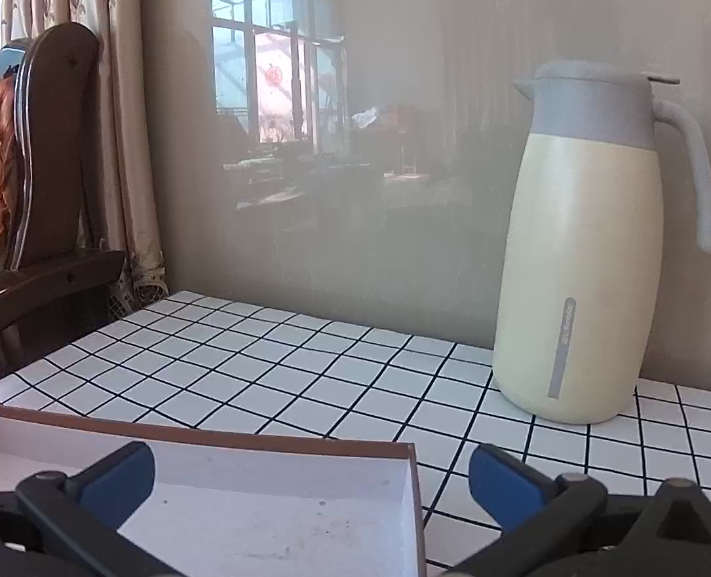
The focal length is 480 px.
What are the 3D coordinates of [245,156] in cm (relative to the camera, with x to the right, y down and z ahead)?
(-13.4, -16.7, 58.4)

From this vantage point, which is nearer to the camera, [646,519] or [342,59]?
[646,519]

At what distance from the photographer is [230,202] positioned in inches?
24.07

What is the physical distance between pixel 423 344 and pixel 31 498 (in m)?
0.45

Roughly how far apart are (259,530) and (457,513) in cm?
11.9

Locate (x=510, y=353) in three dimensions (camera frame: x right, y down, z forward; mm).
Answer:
(124, 50, 375)

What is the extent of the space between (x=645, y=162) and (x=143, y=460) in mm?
348

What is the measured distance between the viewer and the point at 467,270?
19.79 inches

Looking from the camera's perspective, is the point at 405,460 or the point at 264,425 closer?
the point at 405,460

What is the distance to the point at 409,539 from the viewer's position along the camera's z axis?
0.21 m

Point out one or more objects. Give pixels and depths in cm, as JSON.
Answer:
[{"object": "box", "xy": [194, 435], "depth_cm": 27.1}, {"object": "grey lid", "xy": [590, 73], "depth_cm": 28.6}, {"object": "white checked table", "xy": [293, 359], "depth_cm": 46.1}]

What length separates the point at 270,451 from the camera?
269 mm

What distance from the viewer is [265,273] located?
618 mm

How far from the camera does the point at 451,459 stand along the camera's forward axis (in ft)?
1.05

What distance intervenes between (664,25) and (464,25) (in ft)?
0.66

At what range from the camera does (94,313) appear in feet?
2.01

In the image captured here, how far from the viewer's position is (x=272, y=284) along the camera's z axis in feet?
2.03

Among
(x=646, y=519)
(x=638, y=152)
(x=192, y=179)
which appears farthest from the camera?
(x=192, y=179)
